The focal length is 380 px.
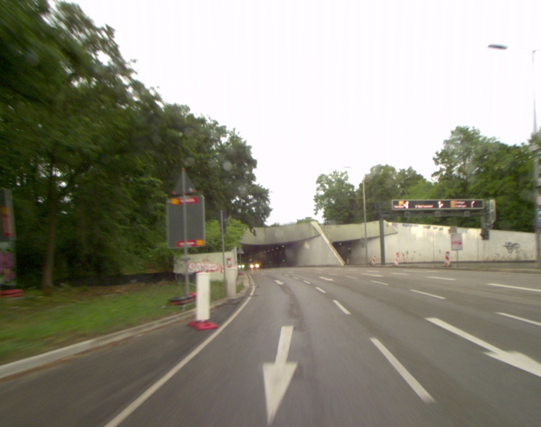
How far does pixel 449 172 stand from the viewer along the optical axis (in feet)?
171

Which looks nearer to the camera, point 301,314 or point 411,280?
point 301,314

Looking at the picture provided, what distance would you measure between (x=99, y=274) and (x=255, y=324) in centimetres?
1428

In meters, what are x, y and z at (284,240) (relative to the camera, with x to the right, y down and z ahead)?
(3.06, 5.60, 76.92)

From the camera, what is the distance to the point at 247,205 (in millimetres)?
68096

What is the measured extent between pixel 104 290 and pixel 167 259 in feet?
16.4

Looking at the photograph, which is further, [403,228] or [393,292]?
[403,228]

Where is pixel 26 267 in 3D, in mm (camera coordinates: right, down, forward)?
(-12487, 2871, 20135)

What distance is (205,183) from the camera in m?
34.9

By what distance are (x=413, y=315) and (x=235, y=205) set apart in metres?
57.7

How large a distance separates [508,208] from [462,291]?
118ft

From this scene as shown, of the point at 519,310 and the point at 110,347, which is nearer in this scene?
the point at 110,347

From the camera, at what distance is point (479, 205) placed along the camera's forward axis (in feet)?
131

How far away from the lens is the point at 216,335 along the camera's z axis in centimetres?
830

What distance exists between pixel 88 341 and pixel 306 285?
12883 mm

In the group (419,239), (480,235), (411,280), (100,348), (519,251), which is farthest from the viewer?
(419,239)

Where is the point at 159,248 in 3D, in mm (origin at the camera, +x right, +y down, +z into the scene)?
(-7693, 2565, 26963)

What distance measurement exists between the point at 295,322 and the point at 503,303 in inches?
218

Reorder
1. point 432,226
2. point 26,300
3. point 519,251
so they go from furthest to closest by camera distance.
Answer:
1. point 432,226
2. point 519,251
3. point 26,300

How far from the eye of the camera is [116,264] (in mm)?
20618

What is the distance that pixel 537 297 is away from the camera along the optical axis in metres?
9.88

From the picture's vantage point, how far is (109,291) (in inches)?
711

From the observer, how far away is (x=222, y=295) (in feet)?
50.1
